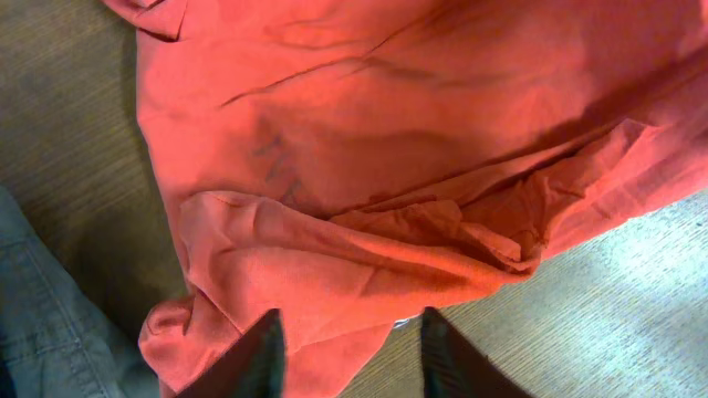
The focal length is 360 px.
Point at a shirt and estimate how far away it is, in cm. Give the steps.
Location: (365, 199)
Opposite edges: (163, 199), (678, 199)
Size in pixels = 678 - 163 = 515 px
Physical size: about 35.2 cm
Distance from the camera = focal length * physical size / size in pixels = 360 * 35.2 / 515 = 24.6 cm
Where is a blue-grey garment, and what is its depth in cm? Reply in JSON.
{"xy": [45, 321], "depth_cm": 19.1}
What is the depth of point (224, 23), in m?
0.23
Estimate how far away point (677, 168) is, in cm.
24.6
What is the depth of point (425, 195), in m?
0.23
